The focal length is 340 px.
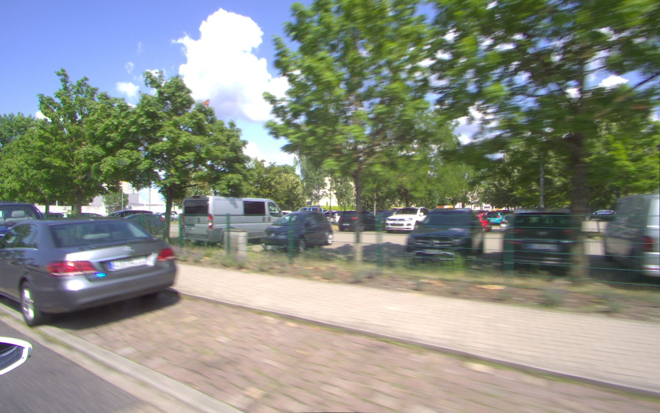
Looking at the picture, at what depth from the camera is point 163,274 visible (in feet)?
17.1

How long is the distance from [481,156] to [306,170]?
22.5 m

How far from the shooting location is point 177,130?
12.6m

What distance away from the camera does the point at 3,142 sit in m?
38.2

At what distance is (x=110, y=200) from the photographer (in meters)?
55.5

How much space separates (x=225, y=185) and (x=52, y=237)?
9.63m

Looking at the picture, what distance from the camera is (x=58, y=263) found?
14.6ft

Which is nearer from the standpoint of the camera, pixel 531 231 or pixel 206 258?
pixel 531 231

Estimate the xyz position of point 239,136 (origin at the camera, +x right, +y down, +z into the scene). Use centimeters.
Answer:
(-435, -348, 1610)

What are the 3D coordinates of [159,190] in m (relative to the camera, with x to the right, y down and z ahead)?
(-8.54, -1.05, 16.87)

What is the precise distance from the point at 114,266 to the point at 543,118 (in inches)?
286

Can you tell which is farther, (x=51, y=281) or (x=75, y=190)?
(x=75, y=190)

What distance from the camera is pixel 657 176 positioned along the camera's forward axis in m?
14.9

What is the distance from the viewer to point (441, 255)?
309 inches

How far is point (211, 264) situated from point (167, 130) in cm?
659

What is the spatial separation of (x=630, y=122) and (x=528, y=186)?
2908mm

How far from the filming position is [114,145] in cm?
1358

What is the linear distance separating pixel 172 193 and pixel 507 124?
45.3 feet

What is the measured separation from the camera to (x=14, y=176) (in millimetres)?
27184

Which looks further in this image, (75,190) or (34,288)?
(75,190)

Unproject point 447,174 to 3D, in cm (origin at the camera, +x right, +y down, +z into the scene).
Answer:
(756, -239, 2182)

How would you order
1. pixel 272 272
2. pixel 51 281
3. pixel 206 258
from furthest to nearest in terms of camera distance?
pixel 206 258, pixel 272 272, pixel 51 281

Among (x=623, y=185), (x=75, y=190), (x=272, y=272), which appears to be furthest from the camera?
(x=75, y=190)
